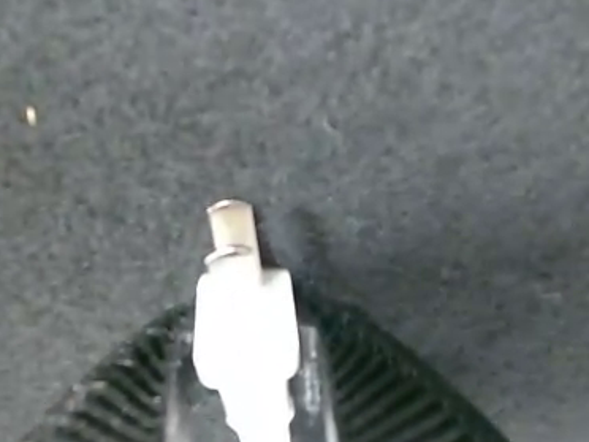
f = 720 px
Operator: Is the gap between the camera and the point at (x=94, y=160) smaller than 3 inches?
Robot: no
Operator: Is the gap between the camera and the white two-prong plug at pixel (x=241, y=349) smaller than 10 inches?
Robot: yes
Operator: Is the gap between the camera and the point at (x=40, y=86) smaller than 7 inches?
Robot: yes
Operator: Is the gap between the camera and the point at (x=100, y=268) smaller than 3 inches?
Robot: no
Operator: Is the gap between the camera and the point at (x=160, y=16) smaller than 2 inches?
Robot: no
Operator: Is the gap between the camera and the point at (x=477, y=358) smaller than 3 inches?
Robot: no
